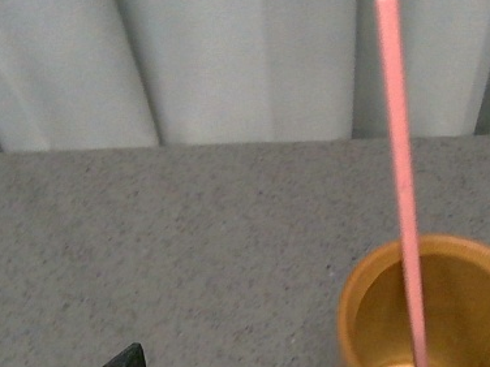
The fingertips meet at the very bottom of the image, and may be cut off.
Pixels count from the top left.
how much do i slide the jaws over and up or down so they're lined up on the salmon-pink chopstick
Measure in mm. right by 19 mm; up by 51 mm
